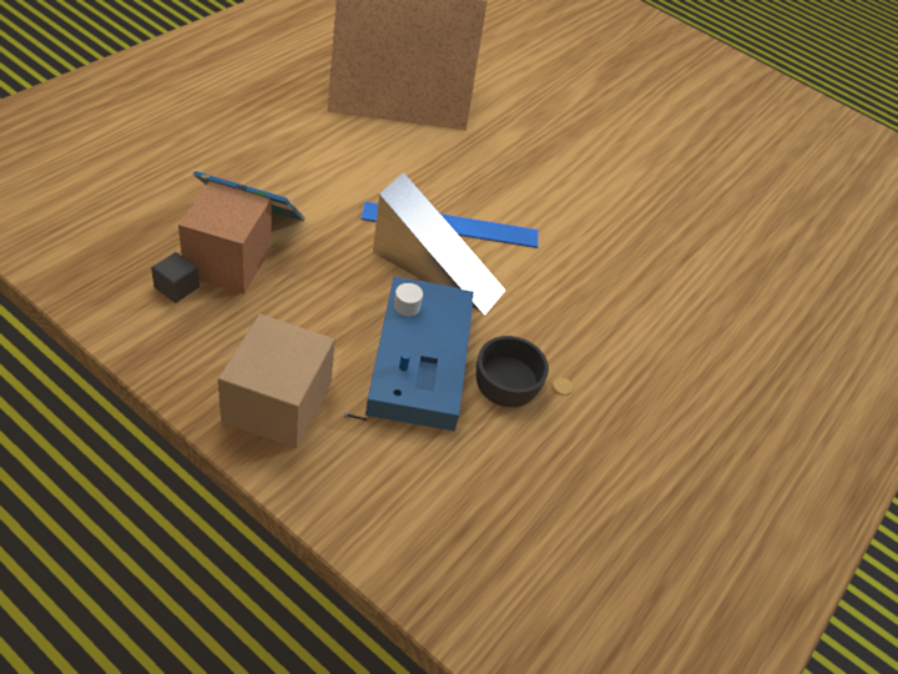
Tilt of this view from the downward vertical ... 42 deg
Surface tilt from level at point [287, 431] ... 90 deg
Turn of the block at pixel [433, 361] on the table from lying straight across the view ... 84 deg
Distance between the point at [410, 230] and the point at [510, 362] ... 6.1 inches
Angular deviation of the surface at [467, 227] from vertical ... 89 deg
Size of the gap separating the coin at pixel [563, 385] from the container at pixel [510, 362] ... 0.5 inches
